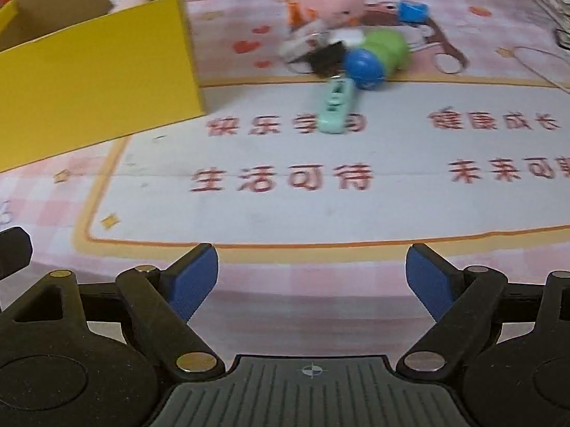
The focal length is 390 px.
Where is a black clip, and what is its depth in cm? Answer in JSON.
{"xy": [324, 56], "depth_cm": 36.4}
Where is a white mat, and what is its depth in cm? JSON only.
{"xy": [376, 176], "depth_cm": 28.2}
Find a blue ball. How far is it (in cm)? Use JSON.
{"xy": [364, 68], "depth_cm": 34.2}
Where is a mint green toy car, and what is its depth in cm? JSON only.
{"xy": [337, 106], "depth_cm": 31.9}
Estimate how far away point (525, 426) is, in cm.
3.8
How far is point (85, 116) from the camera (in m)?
0.29
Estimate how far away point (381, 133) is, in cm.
31.6
